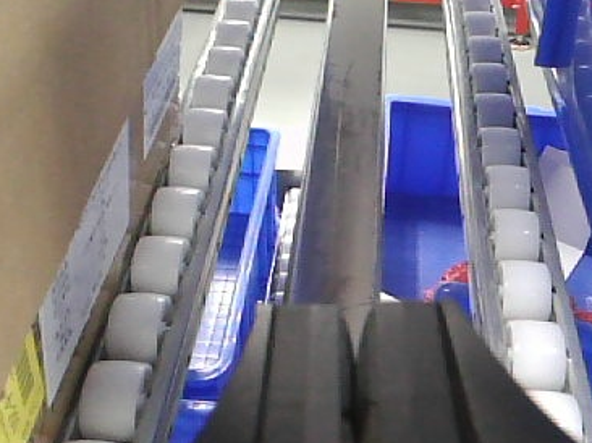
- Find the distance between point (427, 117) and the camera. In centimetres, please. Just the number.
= 109.5
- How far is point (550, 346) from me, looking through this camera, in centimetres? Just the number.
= 34.9
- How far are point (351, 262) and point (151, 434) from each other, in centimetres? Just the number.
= 10.4
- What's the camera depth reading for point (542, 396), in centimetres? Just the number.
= 33.7
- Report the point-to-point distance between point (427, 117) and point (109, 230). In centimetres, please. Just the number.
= 81.3
